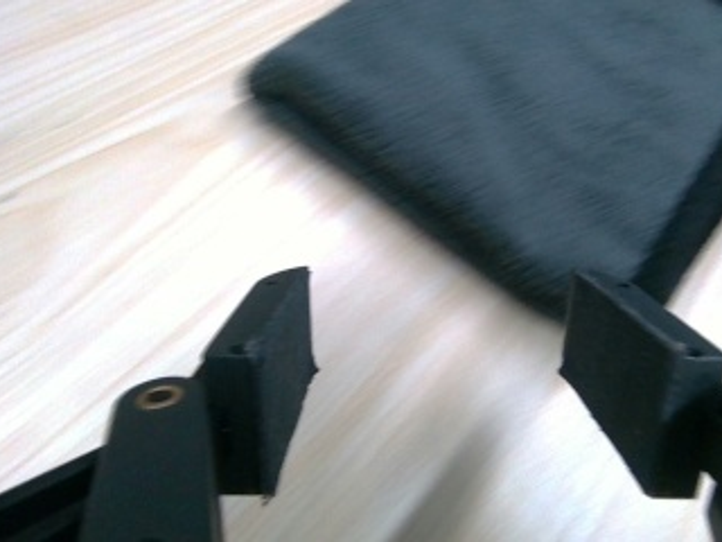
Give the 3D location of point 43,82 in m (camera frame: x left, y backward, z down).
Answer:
(0.114, -0.184, -0.068)

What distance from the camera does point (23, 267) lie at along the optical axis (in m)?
0.146

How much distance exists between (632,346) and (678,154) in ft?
0.411

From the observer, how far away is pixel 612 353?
0.267ft

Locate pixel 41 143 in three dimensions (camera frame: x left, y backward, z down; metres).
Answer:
(0.105, -0.170, -0.042)

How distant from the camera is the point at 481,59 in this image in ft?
0.606

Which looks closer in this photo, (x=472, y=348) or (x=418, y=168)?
(x=472, y=348)

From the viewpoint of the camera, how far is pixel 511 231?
145mm

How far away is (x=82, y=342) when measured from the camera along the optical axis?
13.6 centimetres

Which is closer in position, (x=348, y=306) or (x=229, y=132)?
(x=348, y=306)

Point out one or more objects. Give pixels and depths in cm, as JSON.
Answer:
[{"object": "cloth", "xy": [549, 125], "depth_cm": 16.8}]

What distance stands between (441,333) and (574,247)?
49mm

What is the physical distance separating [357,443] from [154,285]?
7.3 cm

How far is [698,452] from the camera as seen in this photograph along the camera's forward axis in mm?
68

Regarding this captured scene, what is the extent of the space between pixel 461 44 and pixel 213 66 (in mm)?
97

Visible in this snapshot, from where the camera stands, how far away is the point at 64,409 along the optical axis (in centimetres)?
12.7

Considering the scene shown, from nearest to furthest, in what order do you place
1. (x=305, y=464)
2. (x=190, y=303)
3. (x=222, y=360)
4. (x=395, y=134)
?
(x=222, y=360), (x=305, y=464), (x=190, y=303), (x=395, y=134)

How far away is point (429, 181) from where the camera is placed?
6.14 inches
